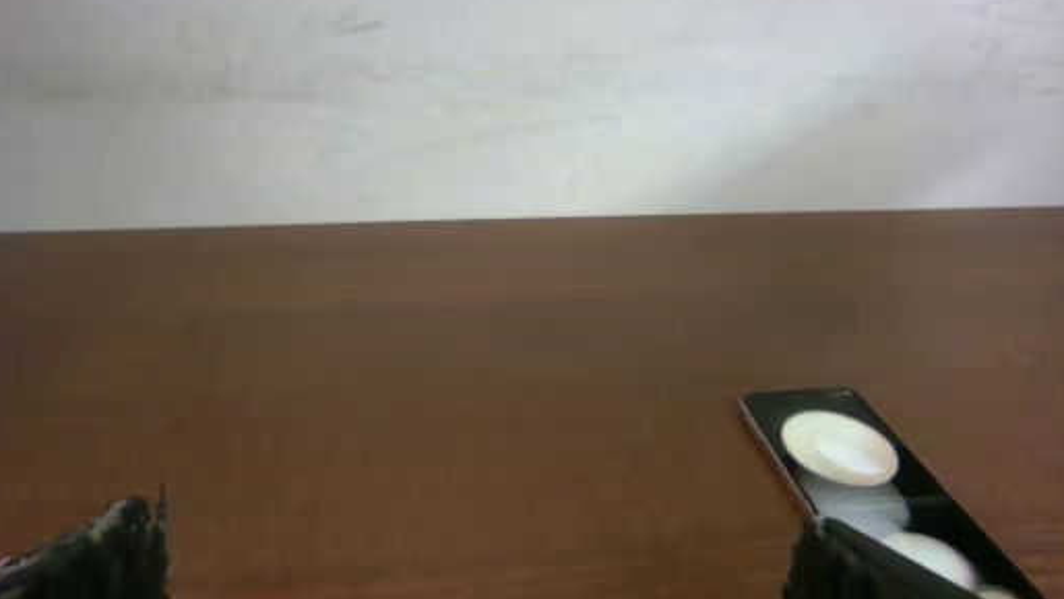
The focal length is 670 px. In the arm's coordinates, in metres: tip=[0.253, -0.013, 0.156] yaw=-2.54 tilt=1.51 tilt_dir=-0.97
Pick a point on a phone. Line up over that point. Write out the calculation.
Phone: pixel (858, 482)
Spot straight below the gripper: below the picture
Error right in the picture ≈ 0.182 m
Error up in the picture ≈ 0.184 m
Picture right, in the arm's axes = (cos(yaw), sin(yaw)) = (cos(-2.54), sin(-2.54)) = (-0.824, -0.566)
Picture up, in the arm's axes = (-sin(yaw), cos(yaw)) = (0.566, -0.824)
Move = error right * picture right + error up * picture up = 0.182 * (-0.824, -0.566) + 0.184 * (0.566, -0.824) = (-0.046, -0.255) m
New position = tip + move = (0.253, -0.013) + (-0.046, -0.255) = (0.207, -0.268) m
Length of the move = sqrt((-0.046)^2 + (-0.255)^2) = 0.259 m
Lined up already (within 0.02 m)? 0.259 >= 0.02, so no
